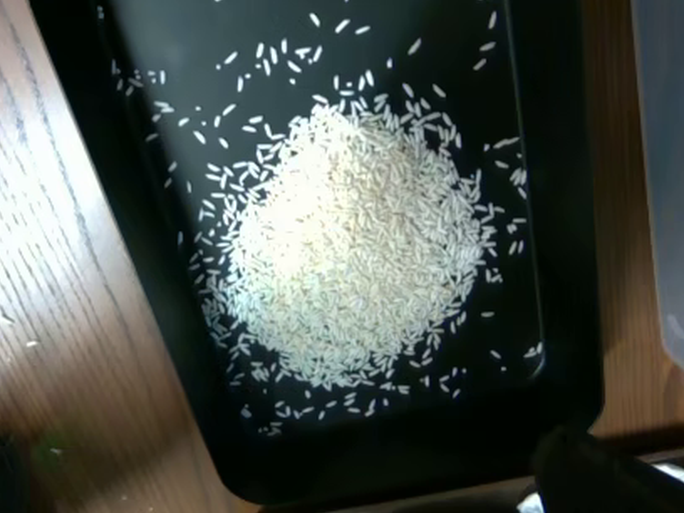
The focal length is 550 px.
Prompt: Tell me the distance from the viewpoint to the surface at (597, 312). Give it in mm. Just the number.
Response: 276

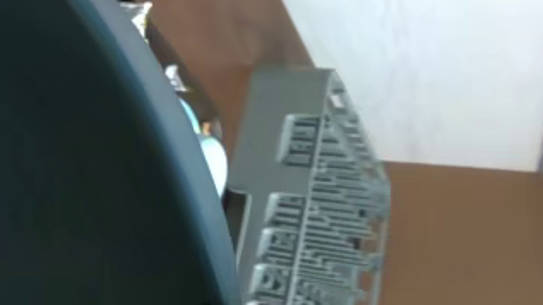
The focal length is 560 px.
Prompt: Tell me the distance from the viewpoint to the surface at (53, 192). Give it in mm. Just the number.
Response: 116

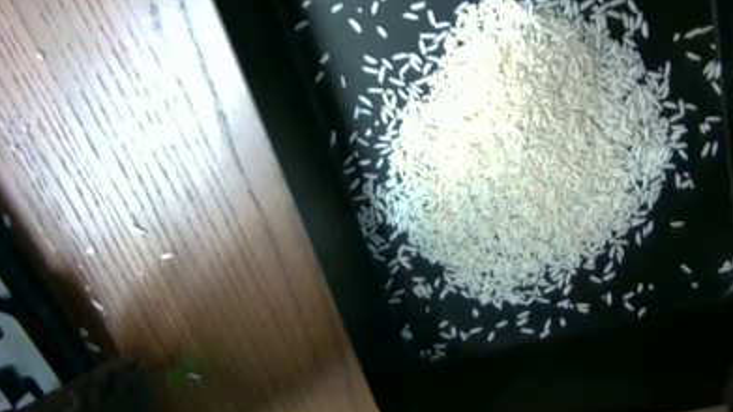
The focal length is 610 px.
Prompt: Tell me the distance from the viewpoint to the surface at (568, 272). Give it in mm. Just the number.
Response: 281

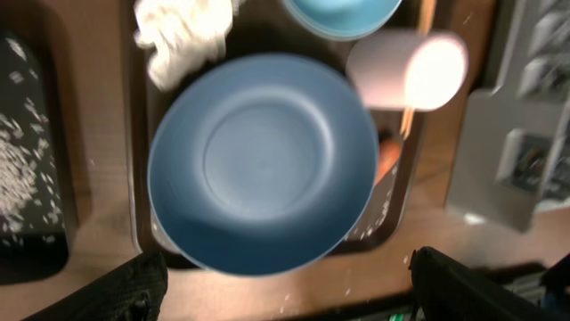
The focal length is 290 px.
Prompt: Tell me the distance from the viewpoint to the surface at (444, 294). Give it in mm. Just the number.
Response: 78

